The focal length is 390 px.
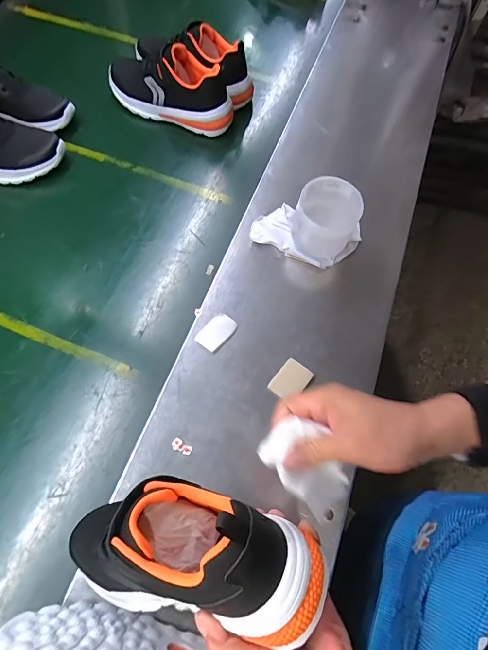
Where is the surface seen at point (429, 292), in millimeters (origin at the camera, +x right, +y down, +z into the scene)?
(664, -117, 1385)

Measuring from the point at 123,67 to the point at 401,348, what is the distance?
1.161 meters

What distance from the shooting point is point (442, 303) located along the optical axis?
1.384m

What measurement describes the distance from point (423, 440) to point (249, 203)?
52.0 cm

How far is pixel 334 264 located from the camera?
612 mm

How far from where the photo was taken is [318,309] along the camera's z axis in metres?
0.584

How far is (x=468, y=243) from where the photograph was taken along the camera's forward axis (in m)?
1.421

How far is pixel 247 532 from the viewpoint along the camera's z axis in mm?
254

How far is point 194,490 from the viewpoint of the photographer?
32.0cm

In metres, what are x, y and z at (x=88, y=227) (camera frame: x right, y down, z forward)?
(-0.261, -0.165, 0.653)

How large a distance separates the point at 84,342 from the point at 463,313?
51.96 inches

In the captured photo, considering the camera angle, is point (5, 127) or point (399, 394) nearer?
point (5, 127)

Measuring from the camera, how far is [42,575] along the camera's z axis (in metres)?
0.440

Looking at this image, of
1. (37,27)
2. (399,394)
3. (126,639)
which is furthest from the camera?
(399,394)

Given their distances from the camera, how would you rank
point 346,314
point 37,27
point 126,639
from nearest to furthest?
point 126,639
point 346,314
point 37,27

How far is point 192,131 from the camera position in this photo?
75.3cm

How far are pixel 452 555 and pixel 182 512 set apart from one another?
0.889 ft

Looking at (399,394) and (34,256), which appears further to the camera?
(399,394)

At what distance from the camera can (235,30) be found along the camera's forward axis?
111.6cm

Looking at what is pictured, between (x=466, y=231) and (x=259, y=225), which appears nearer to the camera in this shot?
(x=259, y=225)

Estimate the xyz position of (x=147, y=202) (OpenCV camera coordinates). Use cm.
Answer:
(-17.1, -21.6, 68.2)

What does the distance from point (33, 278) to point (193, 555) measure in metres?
0.490

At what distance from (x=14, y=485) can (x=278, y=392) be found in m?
0.356
